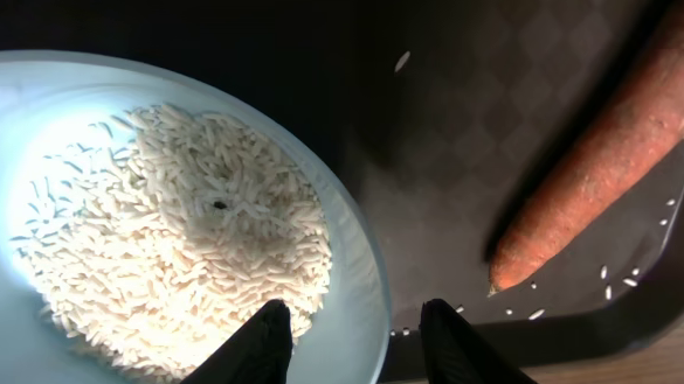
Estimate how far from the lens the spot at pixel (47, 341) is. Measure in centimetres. It's 12.1 centimetres away.
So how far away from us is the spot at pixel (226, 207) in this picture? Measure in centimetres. About 10.9 centimetres.
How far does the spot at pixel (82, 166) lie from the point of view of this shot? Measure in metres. Somewhere near 0.109 metres.
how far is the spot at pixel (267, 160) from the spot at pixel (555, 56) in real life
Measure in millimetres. They're about 97 millimetres apart.
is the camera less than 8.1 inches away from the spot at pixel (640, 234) Yes
